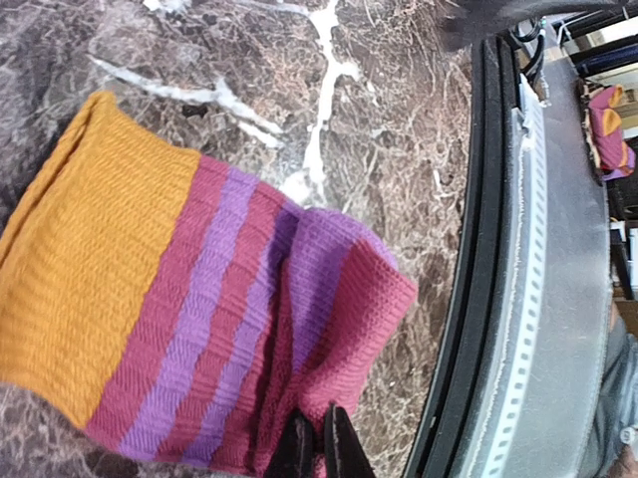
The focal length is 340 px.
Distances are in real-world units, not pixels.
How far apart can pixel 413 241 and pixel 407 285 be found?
0.07 meters

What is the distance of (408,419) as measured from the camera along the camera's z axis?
0.14 meters

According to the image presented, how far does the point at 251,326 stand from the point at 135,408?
4.0 cm

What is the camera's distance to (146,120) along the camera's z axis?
92 millimetres

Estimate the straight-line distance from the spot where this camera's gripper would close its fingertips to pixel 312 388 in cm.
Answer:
1.5

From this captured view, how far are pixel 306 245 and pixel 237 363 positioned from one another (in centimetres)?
3.9

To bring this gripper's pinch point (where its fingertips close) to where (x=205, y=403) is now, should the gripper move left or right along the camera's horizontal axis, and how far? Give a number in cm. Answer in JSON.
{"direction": "left", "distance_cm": 3.1}

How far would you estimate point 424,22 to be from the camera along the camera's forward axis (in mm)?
180

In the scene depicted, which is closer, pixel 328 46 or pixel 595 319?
pixel 328 46

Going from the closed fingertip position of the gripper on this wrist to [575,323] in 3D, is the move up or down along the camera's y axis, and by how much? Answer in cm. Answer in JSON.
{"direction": "down", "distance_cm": 3.8}

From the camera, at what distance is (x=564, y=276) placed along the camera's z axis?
26.6 cm

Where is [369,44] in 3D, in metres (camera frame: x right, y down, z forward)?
(0.029, -0.096, 0.148)

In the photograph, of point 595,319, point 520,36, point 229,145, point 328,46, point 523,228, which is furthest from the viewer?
point 595,319

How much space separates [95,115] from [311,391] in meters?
0.09

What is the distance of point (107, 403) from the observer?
0.07m

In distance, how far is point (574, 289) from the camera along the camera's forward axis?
288mm

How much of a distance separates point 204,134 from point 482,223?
161 millimetres

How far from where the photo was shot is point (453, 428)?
158 mm

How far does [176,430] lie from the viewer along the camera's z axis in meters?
0.08

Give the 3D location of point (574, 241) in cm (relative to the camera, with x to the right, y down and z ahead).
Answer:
(28.8, 0.1, 29.8)

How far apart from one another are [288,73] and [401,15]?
103 millimetres

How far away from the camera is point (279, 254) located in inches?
4.02

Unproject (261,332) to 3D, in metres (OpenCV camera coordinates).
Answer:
(-0.014, 0.026, 0.096)

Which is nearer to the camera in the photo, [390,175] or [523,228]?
[390,175]

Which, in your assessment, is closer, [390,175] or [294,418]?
[294,418]

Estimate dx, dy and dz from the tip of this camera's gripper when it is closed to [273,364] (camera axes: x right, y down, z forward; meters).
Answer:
(-0.013, -0.016, 0.004)

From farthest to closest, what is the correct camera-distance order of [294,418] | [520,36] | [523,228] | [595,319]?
[595,319], [520,36], [523,228], [294,418]
